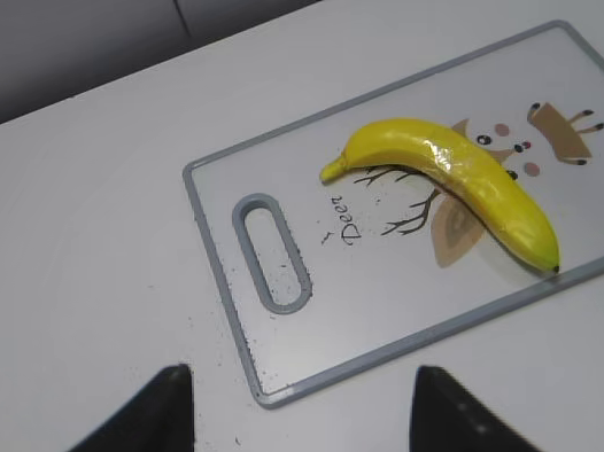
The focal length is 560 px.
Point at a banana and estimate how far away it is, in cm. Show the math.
Pixel: (465, 171)
Edge pixels: (348, 140), (547, 220)
Apparent size = √((547 - 348)² + (220 - 140)²) = 214 px
Actual size ≈ 15.8 cm
Distance from the camera = focal length × actual size / apparent size = 560 × 15.8 / 214 = 41.3 cm
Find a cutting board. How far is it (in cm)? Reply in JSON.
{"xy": [342, 275], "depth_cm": 42.5}
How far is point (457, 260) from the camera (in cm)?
41.1
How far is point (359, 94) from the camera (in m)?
0.503
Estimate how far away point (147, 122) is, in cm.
54.3
